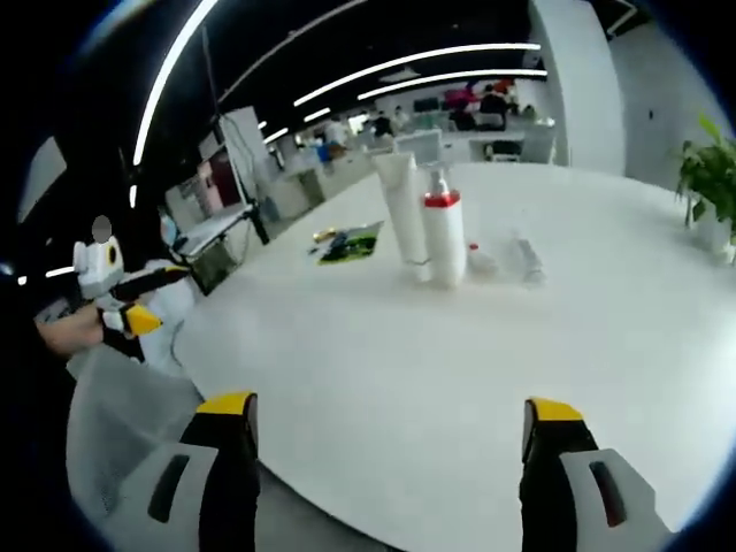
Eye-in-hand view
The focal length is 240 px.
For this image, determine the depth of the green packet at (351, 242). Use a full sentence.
Along the camera's viewing axis, the green packet at (351, 242) is 52.3cm out.

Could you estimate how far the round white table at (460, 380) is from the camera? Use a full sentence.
The round white table at (460, 380) is at a depth of 21.7cm.

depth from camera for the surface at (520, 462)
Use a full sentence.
The camera is separated from the surface at (520, 462) by 13.5cm.

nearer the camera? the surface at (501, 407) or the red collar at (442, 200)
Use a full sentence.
Comparing the surface at (501, 407) with the red collar at (442, 200), the nearer to the camera is the surface at (501, 407).

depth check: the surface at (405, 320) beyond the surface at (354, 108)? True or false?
False

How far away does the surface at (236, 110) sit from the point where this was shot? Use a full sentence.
As far as I can tell, the surface at (236, 110) is 315.2cm from the camera.

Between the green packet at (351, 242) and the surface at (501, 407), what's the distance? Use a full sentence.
The estimated distance from the surface at (501, 407) to the green packet at (351, 242) is 43.7cm.

